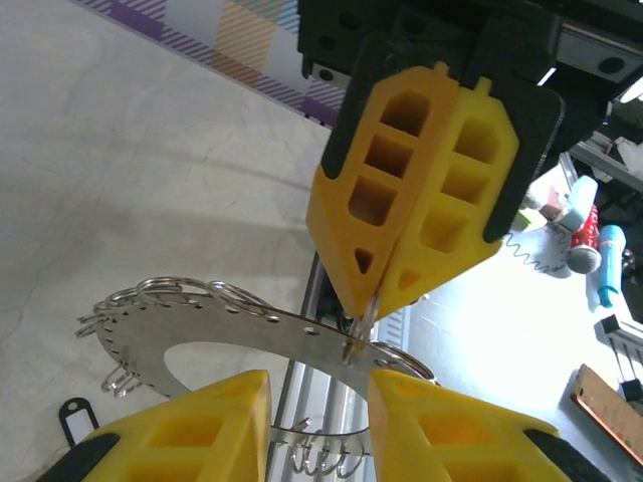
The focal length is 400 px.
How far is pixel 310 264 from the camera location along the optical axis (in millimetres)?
484

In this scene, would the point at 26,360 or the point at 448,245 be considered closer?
the point at 448,245

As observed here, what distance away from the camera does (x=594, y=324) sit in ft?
2.13

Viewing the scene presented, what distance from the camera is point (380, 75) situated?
0.10m

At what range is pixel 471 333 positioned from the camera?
525mm

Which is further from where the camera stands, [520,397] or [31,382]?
[520,397]

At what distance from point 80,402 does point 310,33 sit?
328 mm

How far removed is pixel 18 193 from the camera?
0.39 m

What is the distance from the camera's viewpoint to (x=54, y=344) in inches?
12.92

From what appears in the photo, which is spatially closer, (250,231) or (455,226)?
(455,226)

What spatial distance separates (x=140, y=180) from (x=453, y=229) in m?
0.43

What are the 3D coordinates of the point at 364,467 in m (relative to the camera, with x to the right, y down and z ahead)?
(0.046, 0.214, 0.372)

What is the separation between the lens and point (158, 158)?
1.576 ft

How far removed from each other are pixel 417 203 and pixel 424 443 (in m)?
0.05

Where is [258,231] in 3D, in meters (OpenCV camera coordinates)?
(-0.069, -0.013, 0.481)

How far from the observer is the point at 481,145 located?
0.322ft

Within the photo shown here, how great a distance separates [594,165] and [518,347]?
2.543 feet
